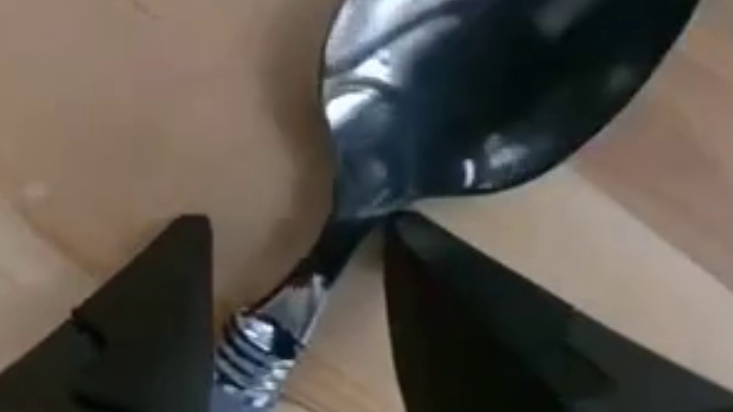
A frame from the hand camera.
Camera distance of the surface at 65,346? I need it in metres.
Its depth is about 0.066 metres.
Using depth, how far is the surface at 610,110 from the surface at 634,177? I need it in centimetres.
Around 1.7 centimetres, point to point.
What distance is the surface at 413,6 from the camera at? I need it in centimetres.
Close to 8.6 centimetres.
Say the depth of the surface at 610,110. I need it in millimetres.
Roughly 97 millimetres.
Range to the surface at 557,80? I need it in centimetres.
It's roughly 9.3 centimetres from the lens.
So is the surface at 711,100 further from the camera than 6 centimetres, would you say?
Yes
